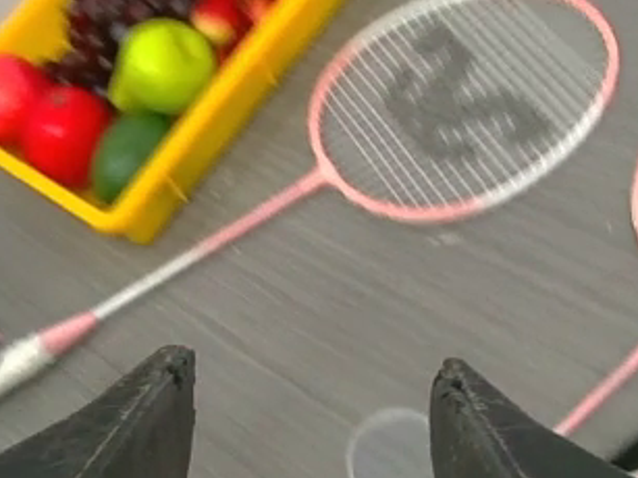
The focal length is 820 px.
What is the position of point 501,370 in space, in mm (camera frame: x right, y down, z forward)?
(119, 86, 526)

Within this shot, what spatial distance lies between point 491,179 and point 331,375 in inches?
7.18

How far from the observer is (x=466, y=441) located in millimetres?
110

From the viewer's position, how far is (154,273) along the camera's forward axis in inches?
24.89

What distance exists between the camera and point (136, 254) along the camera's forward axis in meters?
0.648

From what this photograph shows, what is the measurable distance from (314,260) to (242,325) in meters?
0.071

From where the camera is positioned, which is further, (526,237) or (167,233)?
(167,233)

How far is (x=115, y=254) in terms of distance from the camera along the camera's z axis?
0.654 m

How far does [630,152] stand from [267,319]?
28.4 centimetres

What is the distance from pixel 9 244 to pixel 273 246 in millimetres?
238

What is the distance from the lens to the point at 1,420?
60.9cm

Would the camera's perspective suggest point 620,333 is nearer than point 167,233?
Yes

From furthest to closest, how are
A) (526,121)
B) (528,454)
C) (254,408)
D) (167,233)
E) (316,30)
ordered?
(316,30), (167,233), (526,121), (254,408), (528,454)

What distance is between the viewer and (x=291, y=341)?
22.69 inches

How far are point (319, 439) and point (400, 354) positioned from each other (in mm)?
79

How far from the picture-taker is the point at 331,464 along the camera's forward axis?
1.728ft

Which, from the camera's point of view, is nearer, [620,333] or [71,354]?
[620,333]

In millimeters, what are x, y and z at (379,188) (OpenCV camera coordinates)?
(45, -37, 613)

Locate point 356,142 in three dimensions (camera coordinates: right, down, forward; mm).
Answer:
(29, -74, 638)

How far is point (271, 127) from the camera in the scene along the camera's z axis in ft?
2.208

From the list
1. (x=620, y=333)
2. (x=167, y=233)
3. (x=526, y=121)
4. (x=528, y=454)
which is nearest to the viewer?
(x=528, y=454)

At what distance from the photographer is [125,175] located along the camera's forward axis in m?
0.620

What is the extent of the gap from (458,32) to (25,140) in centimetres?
35.8
